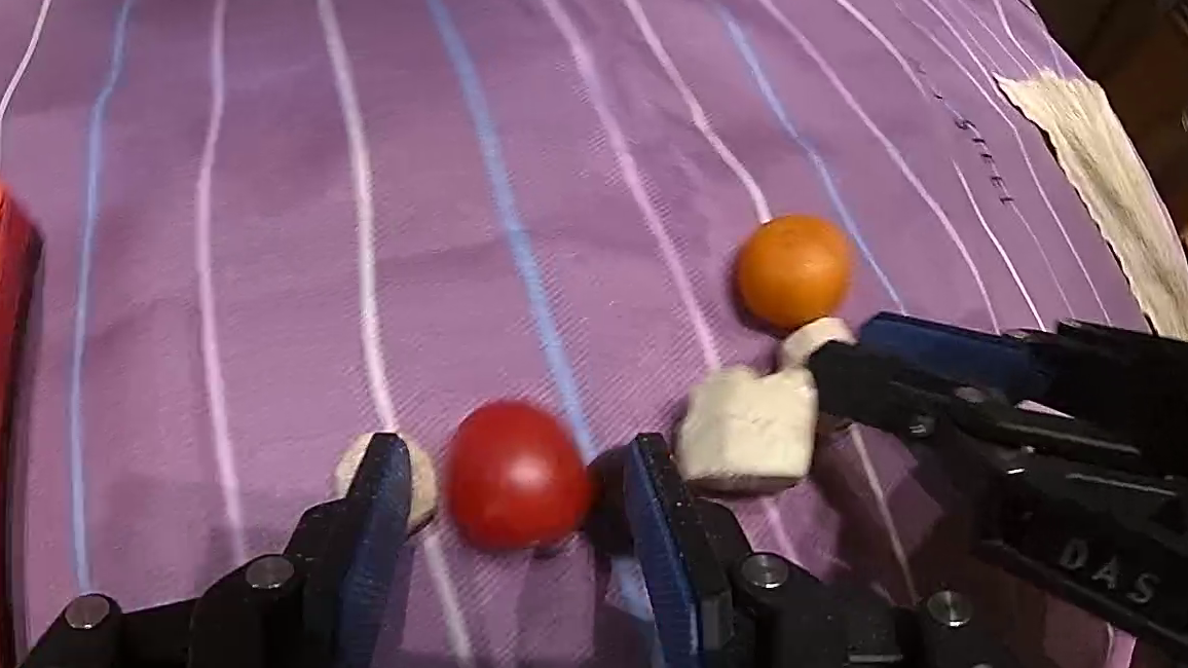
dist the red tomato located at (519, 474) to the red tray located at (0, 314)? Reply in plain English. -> Going straight from the red tomato to the red tray covers 136 mm.
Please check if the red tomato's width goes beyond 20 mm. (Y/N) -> Y
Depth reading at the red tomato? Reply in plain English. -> Looking through the camera, the red tomato is about 124 mm away.
